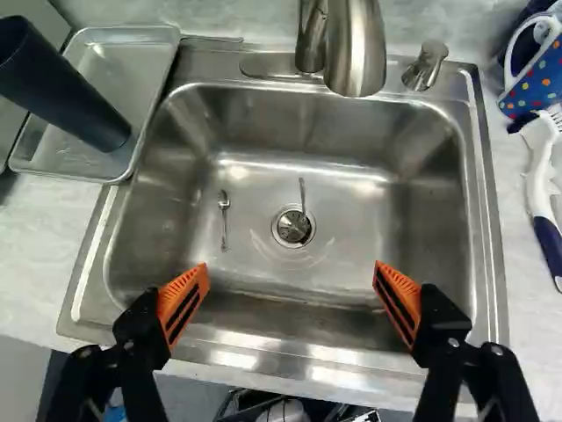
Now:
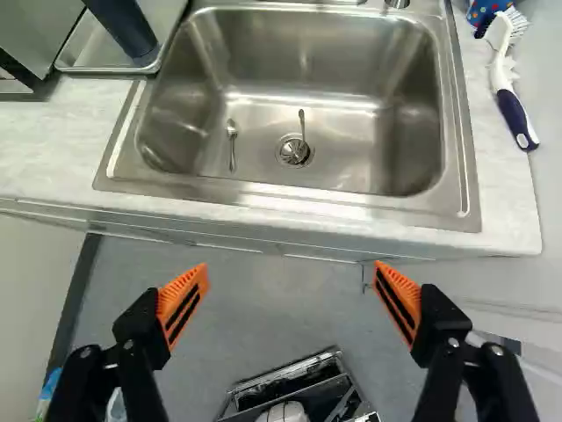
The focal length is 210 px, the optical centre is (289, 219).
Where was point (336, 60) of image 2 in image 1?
[341, 135]
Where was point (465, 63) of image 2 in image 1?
[497, 171]
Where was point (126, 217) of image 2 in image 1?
hidden
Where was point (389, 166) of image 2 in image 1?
[399, 255]
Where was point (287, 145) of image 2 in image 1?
[285, 217]
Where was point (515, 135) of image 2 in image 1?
[554, 276]
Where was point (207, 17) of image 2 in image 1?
[190, 93]
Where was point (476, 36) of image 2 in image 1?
[510, 131]
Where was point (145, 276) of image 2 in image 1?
hidden
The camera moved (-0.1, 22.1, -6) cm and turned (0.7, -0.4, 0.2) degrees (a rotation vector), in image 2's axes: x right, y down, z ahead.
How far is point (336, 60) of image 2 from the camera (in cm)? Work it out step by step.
In image 1: (341, 135)
Lens distortion: small
With the camera's turn undone = (341, 135) rotated by (-0.7, 0.4, -0.2) degrees = (342, 138)
Parallax in y = 138 - 60 = 78 px
Pixels from centre = 138 - 219 = -81 px
Depth = (focal length * move down - pixels from centre * move ahead) / parallax = (210 * 22.1 - (-81) * (-6)) / 78 = (4641 - 486) / 78 = 4155 / 78 = 53.3 cm
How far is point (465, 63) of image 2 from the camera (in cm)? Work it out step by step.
In image 1: (497, 171)
Lens distortion: too large to triangulate
Depth by eye: about 39.0 cm
